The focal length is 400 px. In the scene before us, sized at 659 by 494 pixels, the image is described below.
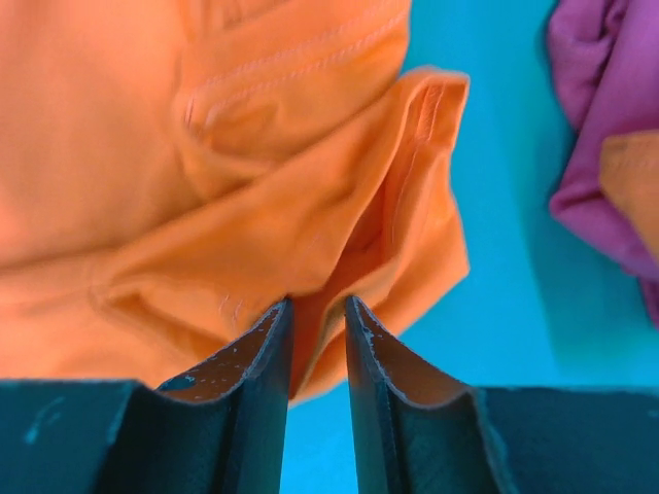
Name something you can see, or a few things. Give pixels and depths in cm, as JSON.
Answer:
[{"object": "orange cloth", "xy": [258, 205], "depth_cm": 16.0}, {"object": "magenta cloth", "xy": [609, 125], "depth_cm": 18.6}]

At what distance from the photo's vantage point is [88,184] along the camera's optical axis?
160 millimetres

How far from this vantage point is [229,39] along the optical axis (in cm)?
15.4

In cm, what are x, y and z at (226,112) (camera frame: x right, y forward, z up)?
(-4.0, 15.5, 5.3)

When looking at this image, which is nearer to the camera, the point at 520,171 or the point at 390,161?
the point at 390,161

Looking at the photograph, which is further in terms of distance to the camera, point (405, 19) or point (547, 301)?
point (547, 301)

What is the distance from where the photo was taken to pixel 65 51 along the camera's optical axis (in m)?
0.15

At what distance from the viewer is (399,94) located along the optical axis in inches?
6.49

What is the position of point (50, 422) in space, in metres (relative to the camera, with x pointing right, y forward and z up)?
(-0.022, 0.031, -0.014)

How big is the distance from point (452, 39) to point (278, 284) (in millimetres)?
137

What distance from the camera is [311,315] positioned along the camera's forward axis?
0.17m

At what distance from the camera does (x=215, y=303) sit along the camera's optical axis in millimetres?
160

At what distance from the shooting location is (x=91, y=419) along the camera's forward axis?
3.2 centimetres

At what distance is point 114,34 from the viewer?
0.15 m

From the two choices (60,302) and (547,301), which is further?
(547,301)

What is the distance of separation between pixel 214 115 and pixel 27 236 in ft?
0.29

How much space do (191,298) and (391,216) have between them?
0.290ft

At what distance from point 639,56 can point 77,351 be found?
274mm
